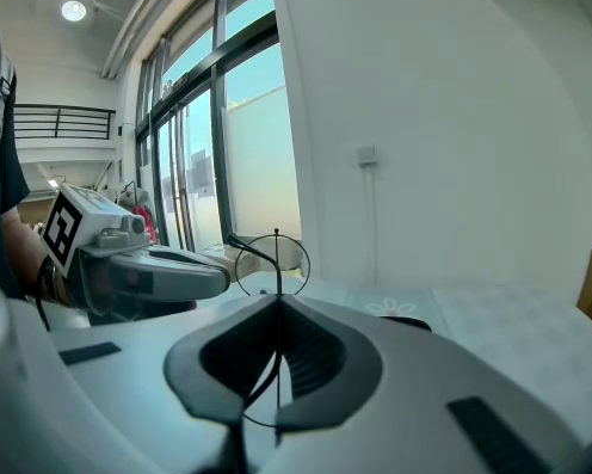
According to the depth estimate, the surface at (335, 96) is 68.9 cm from the camera.
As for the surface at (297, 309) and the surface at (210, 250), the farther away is the surface at (210, 250).
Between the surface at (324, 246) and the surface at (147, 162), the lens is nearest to the surface at (324, 246).
